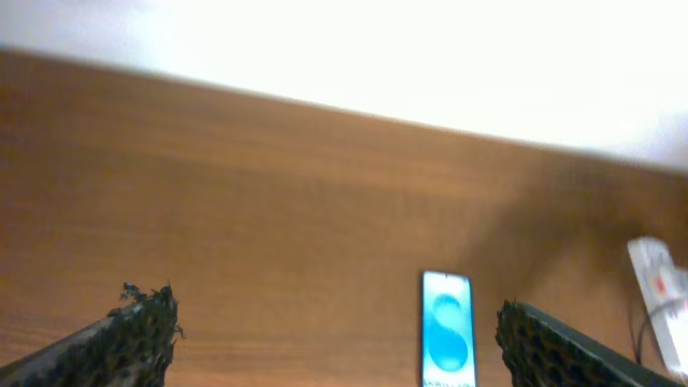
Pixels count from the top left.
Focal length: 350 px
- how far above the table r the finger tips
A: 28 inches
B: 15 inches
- B
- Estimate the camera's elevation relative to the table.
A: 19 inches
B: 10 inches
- A
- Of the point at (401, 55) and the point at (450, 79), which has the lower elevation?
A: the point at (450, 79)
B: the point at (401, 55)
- A
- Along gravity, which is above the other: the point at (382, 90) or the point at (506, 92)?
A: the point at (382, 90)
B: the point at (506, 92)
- B
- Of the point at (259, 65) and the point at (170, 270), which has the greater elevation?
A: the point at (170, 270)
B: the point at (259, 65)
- B
